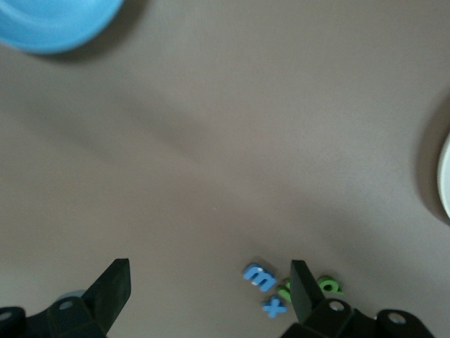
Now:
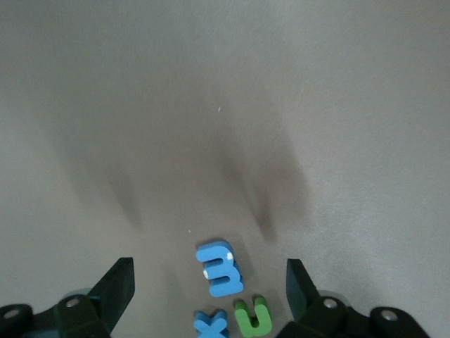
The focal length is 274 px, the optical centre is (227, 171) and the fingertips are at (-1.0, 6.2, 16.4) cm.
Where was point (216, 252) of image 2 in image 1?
[252, 271]
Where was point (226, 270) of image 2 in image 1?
[262, 276]
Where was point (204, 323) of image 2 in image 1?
[267, 306]
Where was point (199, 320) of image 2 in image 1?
[264, 306]
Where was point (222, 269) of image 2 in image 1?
[260, 276]
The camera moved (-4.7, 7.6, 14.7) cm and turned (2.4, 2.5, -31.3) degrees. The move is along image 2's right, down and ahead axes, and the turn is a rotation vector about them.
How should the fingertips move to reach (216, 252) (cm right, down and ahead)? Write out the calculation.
Same point in image 1: (252, 271)
Lens distortion: small
Corrected for the turn = (252, 271) rotated by (-2.4, -2.5, 31.3) degrees = (181, 279)
Parallax in x = 181 − 216 = -35 px
Pixels from centre = 181 − 227 = -46 px
Depth = (focal length × move right − pixels from centre × move ahead) ÷ parallax = (274 × (-4.7) − (-46) × 14.7) ÷ (-35) = (-1287.8 − (-676.2)) ÷ (-35) = -611.6 ÷ (-35) = 17.5 cm
Right of the camera = (x − centre x) × depth ÷ focal length = (216 − 227) × 17.5 ÷ 274 = -0.7 cm
Down from the camera = (y − centre y) × depth ÷ focal length = (252 − 171) × 17.5 ÷ 274 = 5.2 cm
From the fingertips = (right, down, depth) − fingertips = (-0.7, 5.2, 17.5) − (-1.0, 6.2, 16.4) = (0.3, -1.0, 1.1) cm
Would closing now pinch that exact spot? maybe
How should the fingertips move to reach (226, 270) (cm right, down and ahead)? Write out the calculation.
Same point in image 1: (262, 276)
Lens distortion: small
Corrected for the turn = (262, 276) rotated by (-2.4, -2.5, 31.3) degrees = (187, 289)
Parallax in x = 187 − 226 = -39 px
Pixels from centre = 187 − 227 = -40 px
Depth = (focal length × move right − pixels from centre × move ahead) ÷ parallax = (274 × (-4.7) − (-40) × 14.7) ÷ (-39) = (-1287.8 − (-588)) ÷ (-39) = -699.8 ÷ (-39) = 17.9 cm
Right of the camera = (x − centre x) × depth ÷ focal length = (226 − 227) × 17.9 ÷ 274 = -0.1 cm
Down from the camera = (y − centre y) × depth ÷ focal length = (270 − 171) × 17.9 ÷ 274 = 6.5 cm
From the fingertips = (right, down, depth) − fingertips = (-0.1, 6.5, 17.9) − (-1.0, 6.2, 16.4) = (0.9, 0.3, 1.5) cm
Would closing now pinch that exact spot? no
